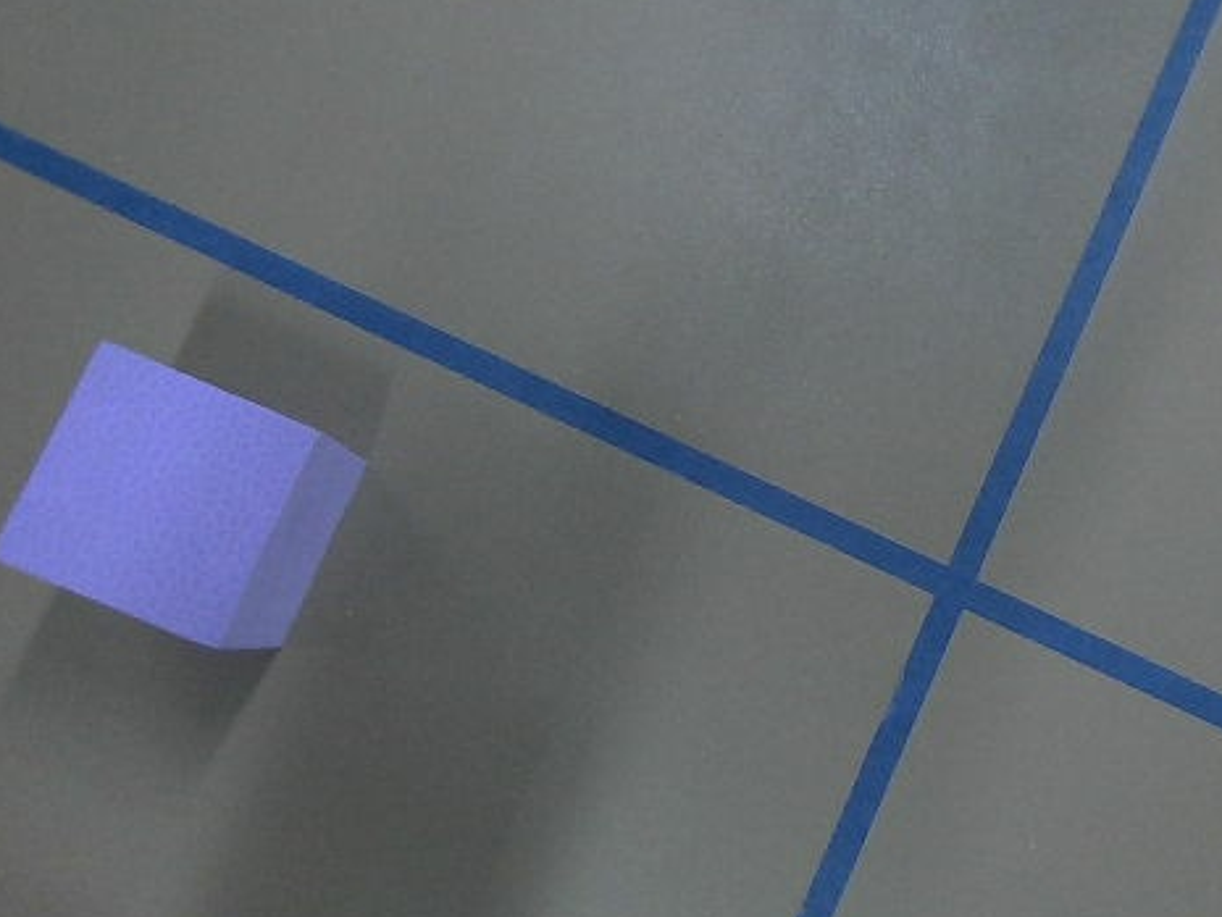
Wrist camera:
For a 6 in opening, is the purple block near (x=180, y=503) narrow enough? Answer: Yep
